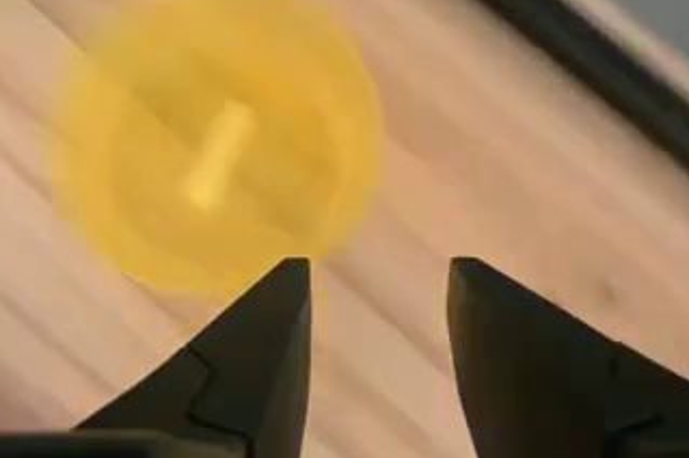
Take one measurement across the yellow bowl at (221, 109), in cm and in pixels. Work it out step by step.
Real span ≈ 13.7 cm
Edges: (61, 204), (364, 66)
Span in pixels = √((364 - 61)² + (204 - 66)²) = 333 px
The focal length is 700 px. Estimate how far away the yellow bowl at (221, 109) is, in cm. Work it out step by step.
Distance = focal length · real span / span in pixels = 700 · 13.7 / 333 = 28.8 cm
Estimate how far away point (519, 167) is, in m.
0.306
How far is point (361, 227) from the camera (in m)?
0.289
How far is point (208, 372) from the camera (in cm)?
6.8
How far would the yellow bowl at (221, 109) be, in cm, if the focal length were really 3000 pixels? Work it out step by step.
Distance = focal length · real span / span in pixels = 3000 · 13.7 / 333 = 123.4 cm
